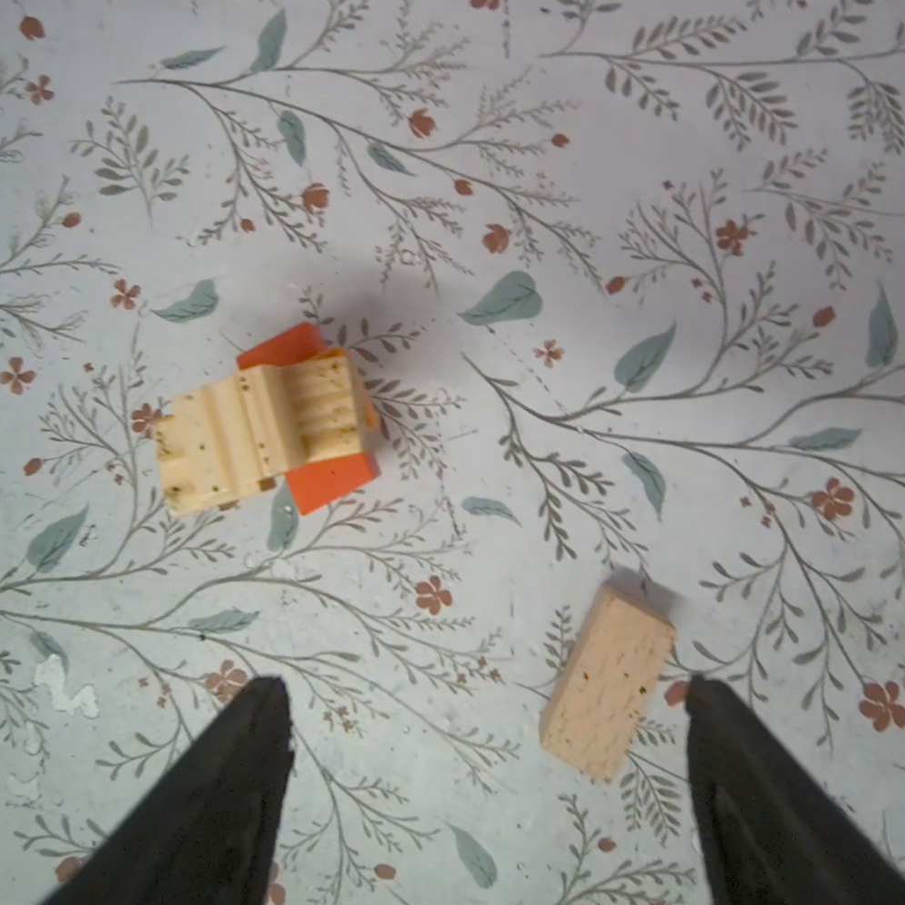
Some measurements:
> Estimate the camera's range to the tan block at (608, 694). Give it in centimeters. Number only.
22.6
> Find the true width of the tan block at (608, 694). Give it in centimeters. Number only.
3.3
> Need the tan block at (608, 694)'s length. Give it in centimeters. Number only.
6.1
